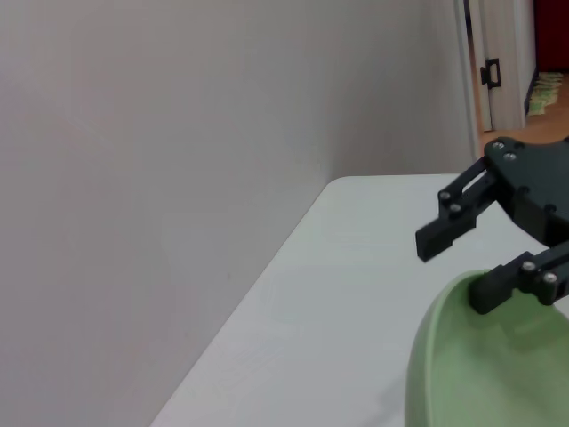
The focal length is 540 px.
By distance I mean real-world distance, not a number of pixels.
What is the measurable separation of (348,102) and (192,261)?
45.1 centimetres

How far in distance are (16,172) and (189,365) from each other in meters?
0.272

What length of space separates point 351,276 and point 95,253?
290 millimetres

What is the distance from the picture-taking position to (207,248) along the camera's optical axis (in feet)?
1.916

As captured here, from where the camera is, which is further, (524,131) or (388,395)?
(524,131)

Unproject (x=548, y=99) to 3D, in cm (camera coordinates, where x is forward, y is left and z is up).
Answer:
(286.3, -141.4, 61.1)

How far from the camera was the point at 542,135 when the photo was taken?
259.1cm

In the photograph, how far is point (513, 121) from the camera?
2.682m

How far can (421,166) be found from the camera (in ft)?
4.124

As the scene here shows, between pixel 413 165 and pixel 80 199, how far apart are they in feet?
2.934

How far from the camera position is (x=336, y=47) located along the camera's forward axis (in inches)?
33.19

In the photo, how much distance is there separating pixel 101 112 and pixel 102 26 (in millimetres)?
71

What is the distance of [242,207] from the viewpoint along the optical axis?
0.637 m

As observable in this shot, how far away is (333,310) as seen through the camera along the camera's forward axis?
0.581 m

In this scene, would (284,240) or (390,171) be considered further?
(390,171)

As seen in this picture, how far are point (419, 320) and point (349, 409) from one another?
0.392ft

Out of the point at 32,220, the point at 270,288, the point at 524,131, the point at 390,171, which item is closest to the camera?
the point at 32,220

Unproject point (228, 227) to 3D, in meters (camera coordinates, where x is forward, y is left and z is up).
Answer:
(0.614, 0.057, -0.013)

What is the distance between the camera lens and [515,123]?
268.3 centimetres

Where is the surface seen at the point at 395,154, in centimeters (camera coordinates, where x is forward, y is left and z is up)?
(109.3, -23.5, 12.4)

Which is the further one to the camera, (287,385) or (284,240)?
(284,240)

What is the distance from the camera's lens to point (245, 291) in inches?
25.53

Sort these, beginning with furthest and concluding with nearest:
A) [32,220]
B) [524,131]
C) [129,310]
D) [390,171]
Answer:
[524,131], [390,171], [129,310], [32,220]
